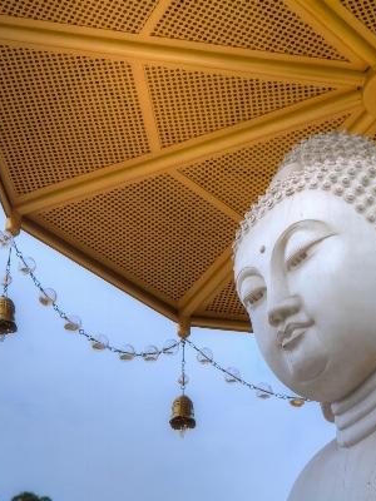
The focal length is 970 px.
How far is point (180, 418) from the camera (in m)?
7.703
